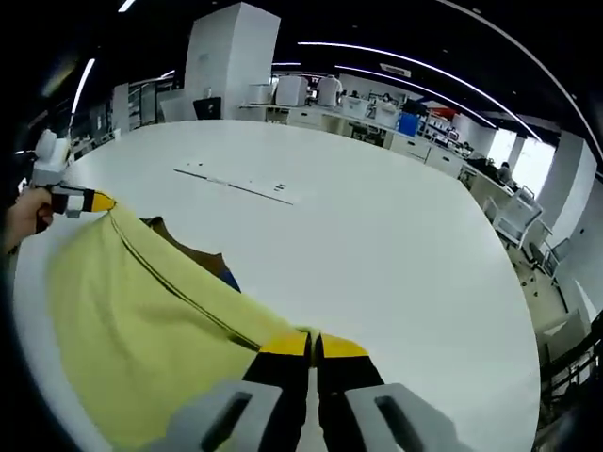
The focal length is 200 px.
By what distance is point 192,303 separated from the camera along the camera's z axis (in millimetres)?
133

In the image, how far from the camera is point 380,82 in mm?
4479

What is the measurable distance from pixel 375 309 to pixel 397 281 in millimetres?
47

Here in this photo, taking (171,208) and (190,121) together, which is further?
(190,121)

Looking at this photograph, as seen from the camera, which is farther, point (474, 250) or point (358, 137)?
point (358, 137)

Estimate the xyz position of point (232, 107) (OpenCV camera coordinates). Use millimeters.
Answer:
(-1052, -1803, 2069)

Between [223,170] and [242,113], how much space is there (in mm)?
2684

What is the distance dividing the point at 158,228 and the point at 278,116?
360.4cm

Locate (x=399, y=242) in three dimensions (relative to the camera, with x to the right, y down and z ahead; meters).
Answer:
(0.114, 0.001, 0.240)

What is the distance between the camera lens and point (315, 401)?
9.7 centimetres

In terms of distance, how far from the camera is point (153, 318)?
0.367 feet

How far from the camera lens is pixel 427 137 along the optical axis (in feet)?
15.852

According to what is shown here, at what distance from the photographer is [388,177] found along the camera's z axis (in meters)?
0.423

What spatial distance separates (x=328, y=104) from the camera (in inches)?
135.61

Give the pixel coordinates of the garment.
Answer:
(131, 340)

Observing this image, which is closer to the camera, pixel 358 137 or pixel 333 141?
pixel 333 141

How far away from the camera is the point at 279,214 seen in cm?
24.8

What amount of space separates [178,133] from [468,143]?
6.419 meters
